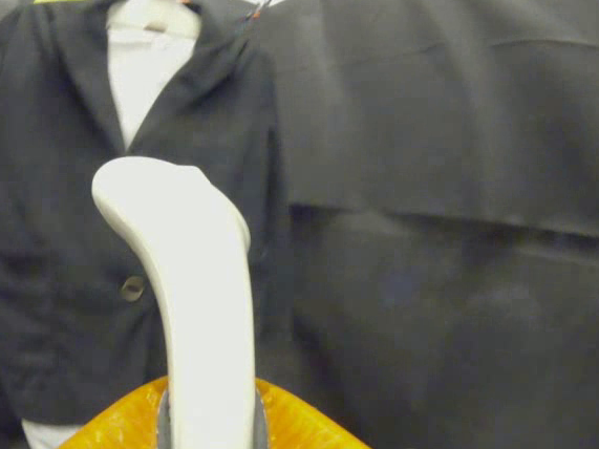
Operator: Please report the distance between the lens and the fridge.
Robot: Not found
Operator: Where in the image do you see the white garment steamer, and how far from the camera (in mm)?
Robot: (x=191, y=283), 111 millimetres
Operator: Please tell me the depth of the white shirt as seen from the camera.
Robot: Around 320 millimetres
